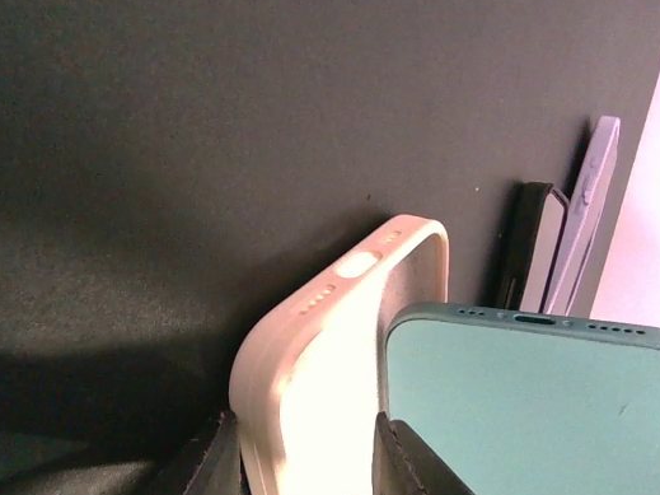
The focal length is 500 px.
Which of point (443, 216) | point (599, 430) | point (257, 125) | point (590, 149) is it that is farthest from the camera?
point (590, 149)

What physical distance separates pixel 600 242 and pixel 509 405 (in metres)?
0.49

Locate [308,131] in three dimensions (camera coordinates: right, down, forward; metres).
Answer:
(-0.004, -0.022, 0.096)

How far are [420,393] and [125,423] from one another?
0.08 metres

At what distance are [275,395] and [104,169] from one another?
4.5 cm

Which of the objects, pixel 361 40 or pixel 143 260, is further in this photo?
pixel 361 40

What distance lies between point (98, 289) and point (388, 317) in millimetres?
84

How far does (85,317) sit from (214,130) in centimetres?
3.3

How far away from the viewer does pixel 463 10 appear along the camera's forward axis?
0.461ft

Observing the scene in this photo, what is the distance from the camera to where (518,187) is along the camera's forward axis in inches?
8.93

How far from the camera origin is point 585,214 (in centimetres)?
31.2

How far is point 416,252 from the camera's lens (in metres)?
0.13

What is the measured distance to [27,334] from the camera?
0.06 m

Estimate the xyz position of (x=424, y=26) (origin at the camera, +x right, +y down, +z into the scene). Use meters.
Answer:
(0.023, -0.053, 0.125)

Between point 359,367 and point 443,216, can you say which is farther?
point 443,216

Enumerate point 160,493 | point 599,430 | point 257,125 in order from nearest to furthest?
point 160,493 → point 257,125 → point 599,430

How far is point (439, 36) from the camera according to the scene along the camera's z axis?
132 mm

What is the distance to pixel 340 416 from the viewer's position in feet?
0.41

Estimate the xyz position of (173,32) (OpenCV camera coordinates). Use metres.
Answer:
(-0.021, -0.029, 0.068)

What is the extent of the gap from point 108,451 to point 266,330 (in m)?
0.03

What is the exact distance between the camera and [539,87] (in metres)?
0.22

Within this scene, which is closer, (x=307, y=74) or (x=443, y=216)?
(x=307, y=74)

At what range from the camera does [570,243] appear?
0.31 meters
